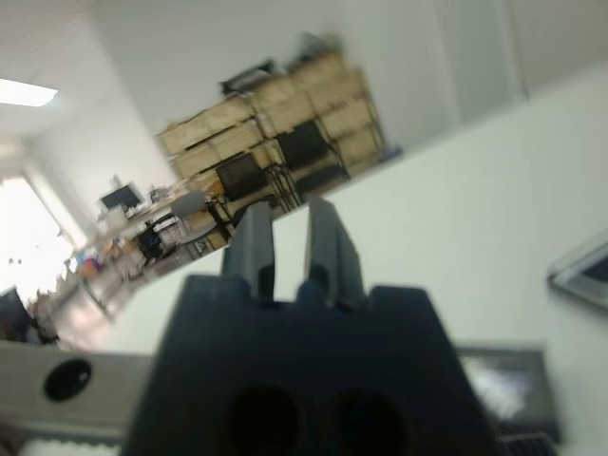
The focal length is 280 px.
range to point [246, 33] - 2.80 metres
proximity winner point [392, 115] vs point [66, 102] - point [392, 115]
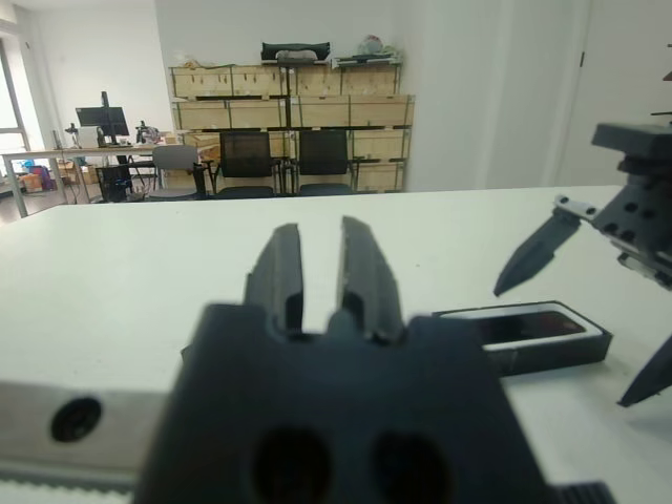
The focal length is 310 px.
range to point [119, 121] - 3.42 metres
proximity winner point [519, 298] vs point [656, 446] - point [656, 446]
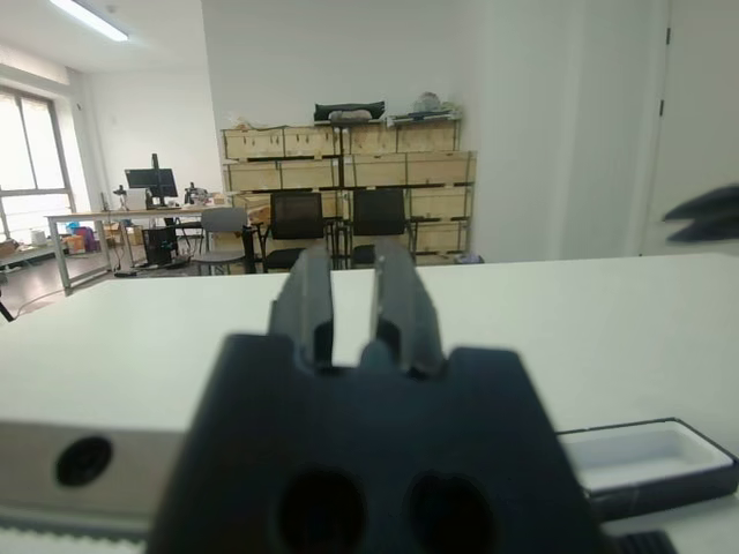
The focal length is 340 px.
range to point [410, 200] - 2.92 metres
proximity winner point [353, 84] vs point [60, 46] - point [353, 84]
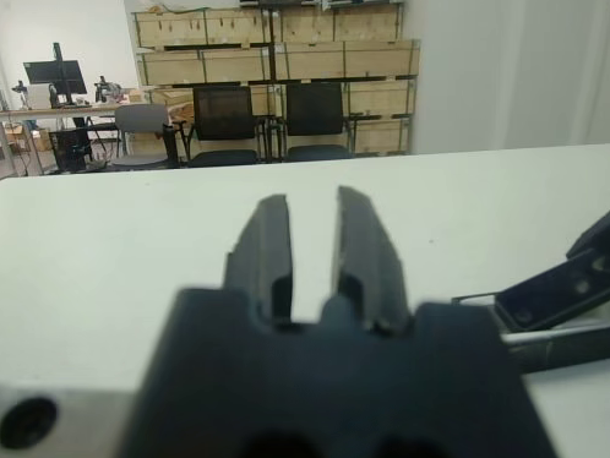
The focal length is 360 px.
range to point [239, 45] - 2.70 metres
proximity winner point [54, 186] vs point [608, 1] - point [54, 186]
